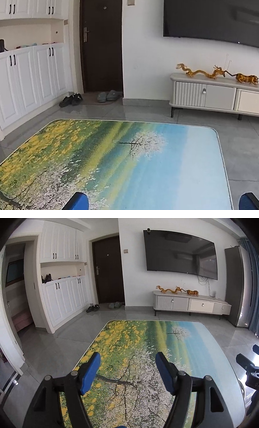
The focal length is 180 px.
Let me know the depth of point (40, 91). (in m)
2.27 meters.

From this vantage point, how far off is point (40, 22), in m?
2.28 meters.

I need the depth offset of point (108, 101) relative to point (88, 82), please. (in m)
-0.62 meters.

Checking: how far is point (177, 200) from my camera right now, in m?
0.25 meters.

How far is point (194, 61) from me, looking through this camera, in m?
1.75 meters.

